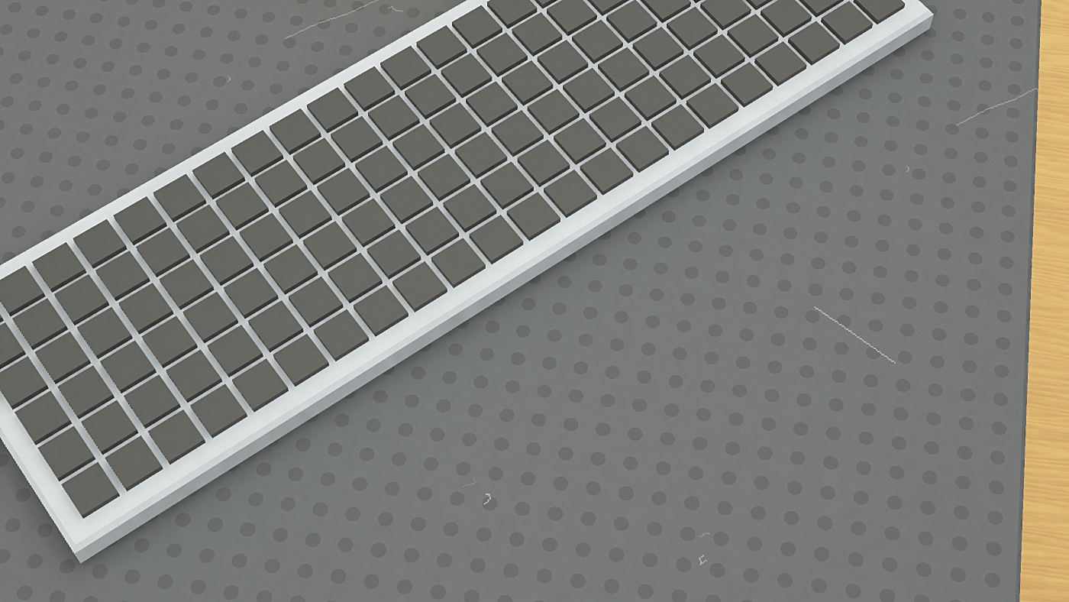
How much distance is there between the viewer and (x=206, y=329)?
72.0 centimetres

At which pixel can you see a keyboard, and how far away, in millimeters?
(378, 226), 744 millimeters

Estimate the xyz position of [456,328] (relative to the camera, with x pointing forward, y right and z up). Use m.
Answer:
(0.739, -0.032, -0.011)

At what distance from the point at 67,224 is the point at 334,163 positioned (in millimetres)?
117

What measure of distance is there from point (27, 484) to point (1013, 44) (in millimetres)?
466

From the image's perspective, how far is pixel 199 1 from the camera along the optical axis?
82.5 cm

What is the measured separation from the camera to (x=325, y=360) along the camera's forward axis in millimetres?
713

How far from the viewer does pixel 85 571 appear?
2.257 ft

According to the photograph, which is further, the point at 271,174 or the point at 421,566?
the point at 271,174

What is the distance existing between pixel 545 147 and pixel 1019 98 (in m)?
0.213

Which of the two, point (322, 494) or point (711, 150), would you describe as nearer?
point (322, 494)

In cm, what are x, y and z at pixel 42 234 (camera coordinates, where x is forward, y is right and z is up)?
(76.4, -20.9, 2.8)

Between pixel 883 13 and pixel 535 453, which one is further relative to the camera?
pixel 883 13

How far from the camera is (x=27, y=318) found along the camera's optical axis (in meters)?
0.724

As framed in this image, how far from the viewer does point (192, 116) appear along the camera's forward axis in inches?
31.22

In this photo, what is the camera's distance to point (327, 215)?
2.450ft

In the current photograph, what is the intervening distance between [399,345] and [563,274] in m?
0.078

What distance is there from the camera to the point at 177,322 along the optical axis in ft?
2.369
